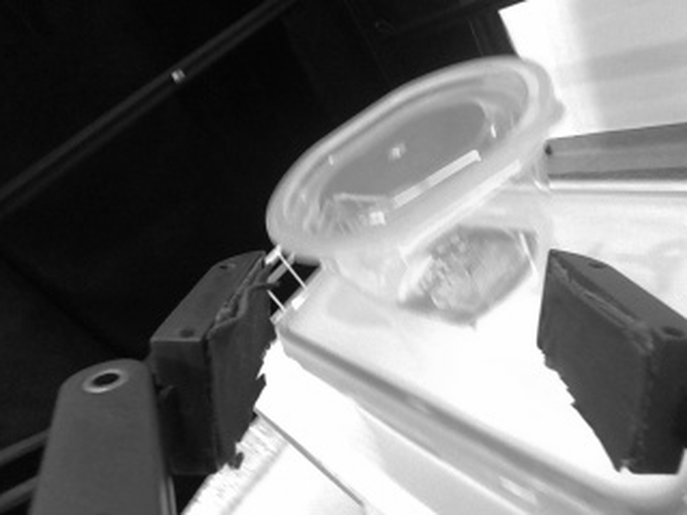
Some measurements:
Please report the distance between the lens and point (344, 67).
1.358 m.
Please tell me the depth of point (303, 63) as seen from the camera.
1.279 m.
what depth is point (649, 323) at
0.068 m.
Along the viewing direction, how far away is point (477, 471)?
0.143 m.
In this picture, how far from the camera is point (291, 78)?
1.264 m.
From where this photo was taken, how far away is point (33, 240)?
1.012 m.
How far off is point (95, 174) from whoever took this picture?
1.046 m.
